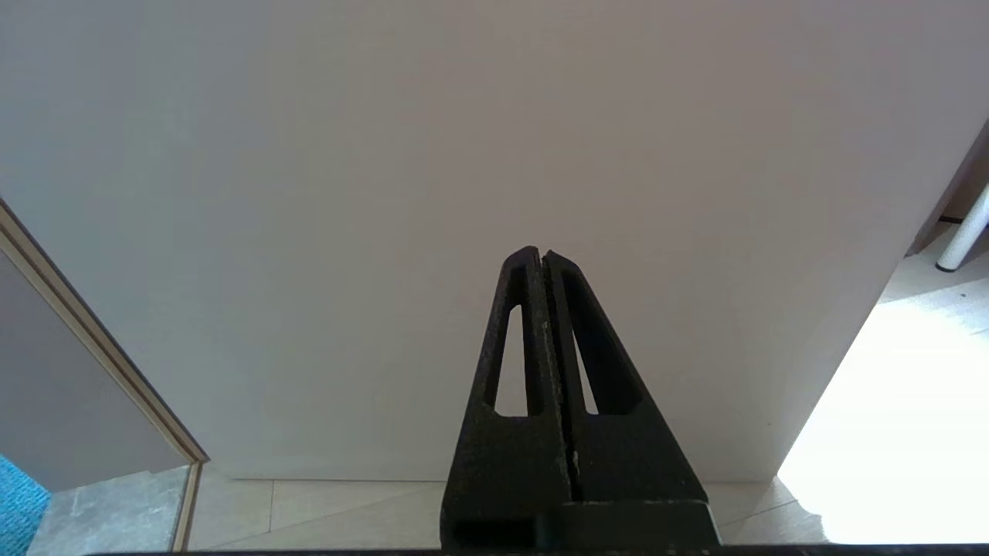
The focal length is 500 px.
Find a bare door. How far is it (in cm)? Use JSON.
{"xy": [463, 154], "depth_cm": 45.4}
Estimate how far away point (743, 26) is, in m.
0.37
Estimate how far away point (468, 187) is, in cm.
47.7
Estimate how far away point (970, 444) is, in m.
0.88
